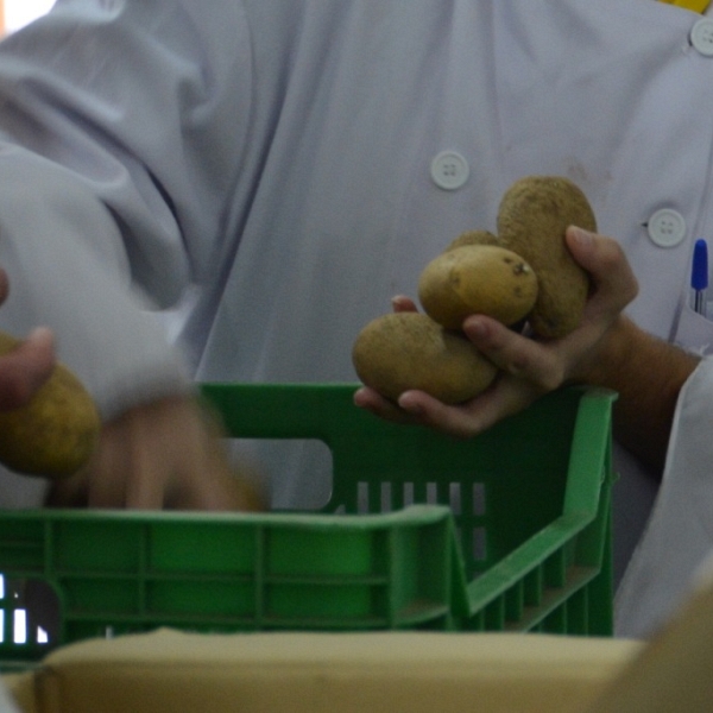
- What's your best estimate of how long the potato at (548, 246) is?
- At its longest, the potato at (548, 246) measures roughly 0.091 m.
- Judging by the image, how wide do you think the potato at (548, 246) is?
- From the image, the width of the potato at (548, 246) is estimated at 0.052 m.
- Ignore everything else; how wide is the blue pen at (700, 276)?
- The estimated width of the blue pen at (700, 276) is 0.011 m.
- What is the longest measurement of the potato with dirt at (477, 285)?
- The length of the potato with dirt at (477, 285) is about 0.064 m.
